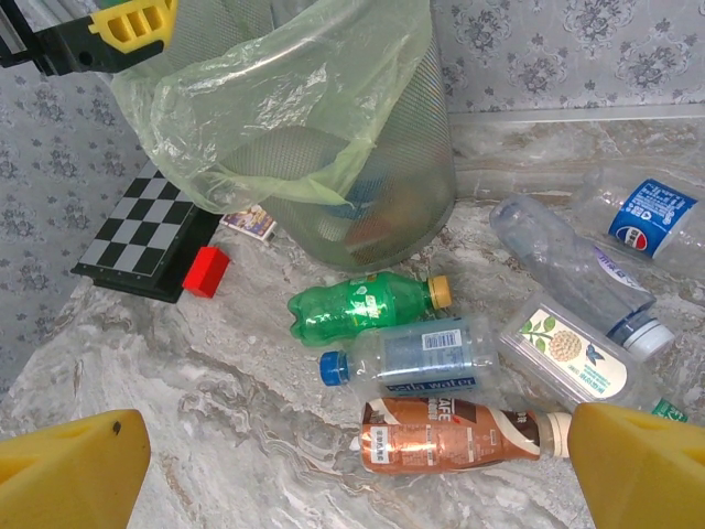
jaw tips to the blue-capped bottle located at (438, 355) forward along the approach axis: 8.7 inches
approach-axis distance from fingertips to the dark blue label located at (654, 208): 10.8 inches
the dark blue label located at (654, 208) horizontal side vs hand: right
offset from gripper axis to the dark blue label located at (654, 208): right by 10.0 inches and down by 1.5 inches
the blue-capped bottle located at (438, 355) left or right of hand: right
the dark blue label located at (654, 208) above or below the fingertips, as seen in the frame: above
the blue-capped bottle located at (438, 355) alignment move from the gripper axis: right by 2.8 inches and down by 5.8 inches
